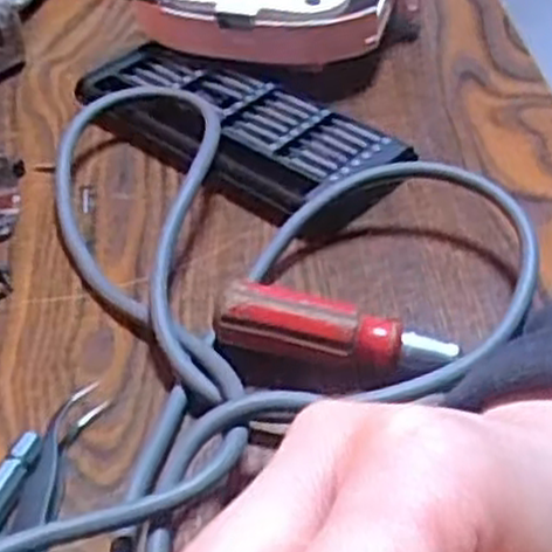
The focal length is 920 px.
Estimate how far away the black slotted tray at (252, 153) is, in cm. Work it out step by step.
Opposite edges: (104, 65), (378, 200)
Physical span ≈ 14.4 cm
Span in pixels = √((378 - 104)² + (200 - 65)²) = 305 px
Distance from the camera = focal length · physical span / span in pixels = 920 · 14.4 / 305 = 43.4 cm
